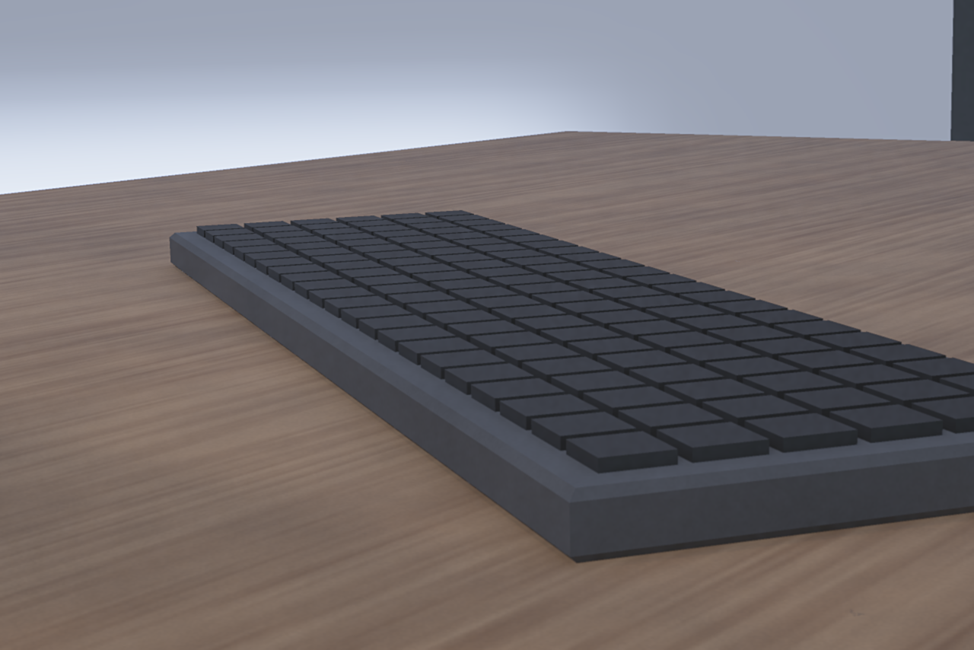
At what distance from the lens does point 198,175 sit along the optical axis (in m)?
1.15

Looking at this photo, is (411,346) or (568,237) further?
(568,237)

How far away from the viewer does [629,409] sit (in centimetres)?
37.3

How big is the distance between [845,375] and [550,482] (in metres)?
0.10

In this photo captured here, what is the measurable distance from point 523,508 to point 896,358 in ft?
0.38

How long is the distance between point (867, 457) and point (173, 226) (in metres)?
0.58

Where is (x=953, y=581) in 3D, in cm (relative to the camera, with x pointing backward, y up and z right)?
(-30.9, -4.4, 8.0)

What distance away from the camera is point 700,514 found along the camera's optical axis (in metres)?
0.33

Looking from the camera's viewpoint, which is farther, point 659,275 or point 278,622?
point 659,275

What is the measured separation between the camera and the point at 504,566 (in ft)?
1.06

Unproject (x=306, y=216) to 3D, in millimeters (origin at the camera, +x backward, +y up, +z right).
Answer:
(-899, 54, -90)

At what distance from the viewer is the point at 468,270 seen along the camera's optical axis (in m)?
0.58

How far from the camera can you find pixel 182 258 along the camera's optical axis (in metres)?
0.70

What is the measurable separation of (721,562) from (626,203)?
611 millimetres

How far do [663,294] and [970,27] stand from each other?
490.2 cm

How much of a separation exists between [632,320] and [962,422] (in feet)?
0.44

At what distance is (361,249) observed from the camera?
63.4 cm

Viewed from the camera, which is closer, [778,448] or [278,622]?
[278,622]

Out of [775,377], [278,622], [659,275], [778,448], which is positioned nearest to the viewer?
[278,622]

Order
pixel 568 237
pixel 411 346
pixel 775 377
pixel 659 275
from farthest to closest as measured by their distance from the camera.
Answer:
pixel 568 237
pixel 659 275
pixel 411 346
pixel 775 377

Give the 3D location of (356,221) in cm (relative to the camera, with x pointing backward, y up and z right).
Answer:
(-71.9, 4.1, -5.2)

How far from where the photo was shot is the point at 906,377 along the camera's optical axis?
1.298 feet

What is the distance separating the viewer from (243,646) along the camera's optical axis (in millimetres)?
285
